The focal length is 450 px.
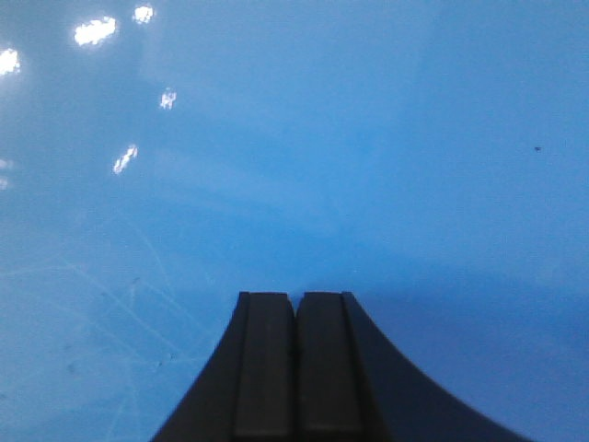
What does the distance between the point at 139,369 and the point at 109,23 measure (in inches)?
4.05

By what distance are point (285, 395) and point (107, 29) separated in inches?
4.62

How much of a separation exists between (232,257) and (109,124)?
54 mm

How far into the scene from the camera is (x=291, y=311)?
101 millimetres

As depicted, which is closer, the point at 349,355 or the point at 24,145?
the point at 349,355

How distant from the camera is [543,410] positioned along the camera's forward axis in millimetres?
137

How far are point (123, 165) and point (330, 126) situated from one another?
0.063 meters

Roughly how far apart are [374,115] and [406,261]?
0.045 metres

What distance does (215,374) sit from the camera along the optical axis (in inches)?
3.21

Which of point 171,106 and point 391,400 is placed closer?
point 391,400

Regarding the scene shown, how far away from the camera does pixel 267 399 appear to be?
0.074 metres

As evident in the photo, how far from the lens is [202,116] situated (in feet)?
0.453

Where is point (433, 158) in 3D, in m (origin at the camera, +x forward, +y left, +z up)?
(0.139, -0.043, 0.015)

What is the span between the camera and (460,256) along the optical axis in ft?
0.455

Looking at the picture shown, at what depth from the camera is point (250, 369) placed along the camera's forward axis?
0.082 meters

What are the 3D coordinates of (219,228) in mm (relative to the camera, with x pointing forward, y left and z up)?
(137, 22, -6)

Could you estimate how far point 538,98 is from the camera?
0.141 meters

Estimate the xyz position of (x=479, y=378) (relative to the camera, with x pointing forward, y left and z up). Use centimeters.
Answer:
(13.7, -5.6, -5.1)

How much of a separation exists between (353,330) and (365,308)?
0.044m

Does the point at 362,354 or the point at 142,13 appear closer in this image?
the point at 362,354

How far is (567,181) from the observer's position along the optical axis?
0.141m
